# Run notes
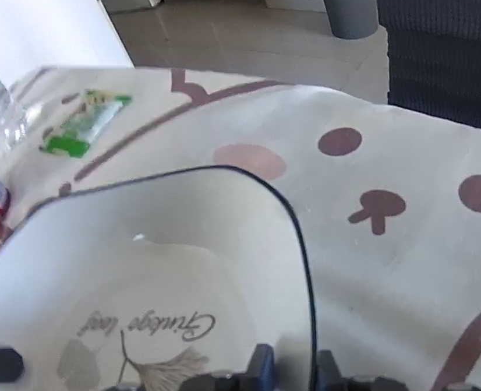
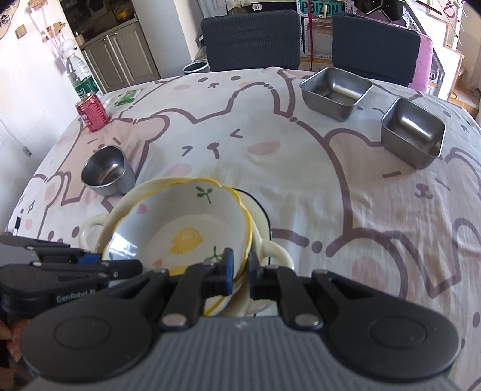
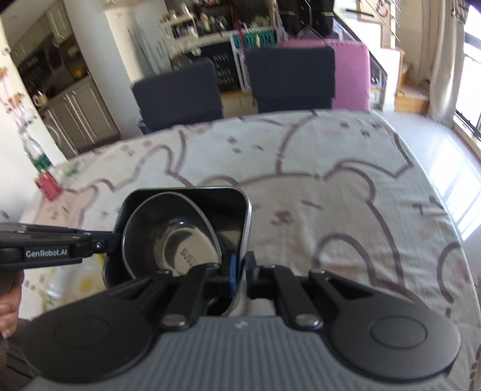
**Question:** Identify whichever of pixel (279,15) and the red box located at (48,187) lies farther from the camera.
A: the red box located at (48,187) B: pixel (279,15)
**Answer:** B

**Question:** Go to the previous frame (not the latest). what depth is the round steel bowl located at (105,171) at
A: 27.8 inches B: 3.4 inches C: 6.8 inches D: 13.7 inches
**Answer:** D

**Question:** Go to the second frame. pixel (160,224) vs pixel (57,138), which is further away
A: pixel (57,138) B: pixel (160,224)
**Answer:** A

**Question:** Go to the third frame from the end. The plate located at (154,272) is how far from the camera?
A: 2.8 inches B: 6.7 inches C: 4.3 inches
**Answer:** B

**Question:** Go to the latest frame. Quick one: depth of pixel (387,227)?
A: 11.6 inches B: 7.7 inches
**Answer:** A

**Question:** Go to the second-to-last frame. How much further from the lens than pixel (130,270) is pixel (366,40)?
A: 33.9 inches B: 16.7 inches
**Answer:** B

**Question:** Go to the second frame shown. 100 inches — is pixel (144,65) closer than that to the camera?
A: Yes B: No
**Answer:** A

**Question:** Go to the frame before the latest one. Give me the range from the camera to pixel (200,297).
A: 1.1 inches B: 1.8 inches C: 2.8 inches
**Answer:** C

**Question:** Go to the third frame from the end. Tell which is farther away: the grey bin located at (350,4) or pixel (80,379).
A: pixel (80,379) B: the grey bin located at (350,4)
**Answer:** B

